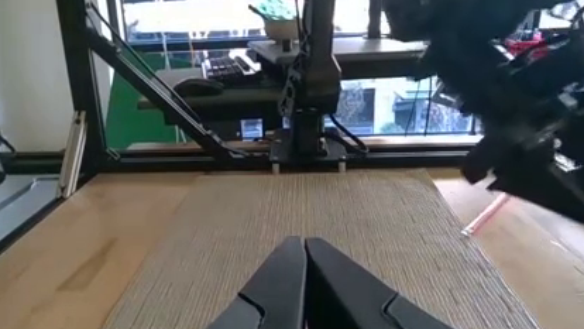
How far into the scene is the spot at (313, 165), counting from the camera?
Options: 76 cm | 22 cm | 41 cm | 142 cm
76 cm
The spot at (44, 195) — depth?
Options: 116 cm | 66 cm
66 cm
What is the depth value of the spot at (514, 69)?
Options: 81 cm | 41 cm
41 cm
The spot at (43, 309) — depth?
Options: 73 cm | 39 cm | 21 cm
39 cm
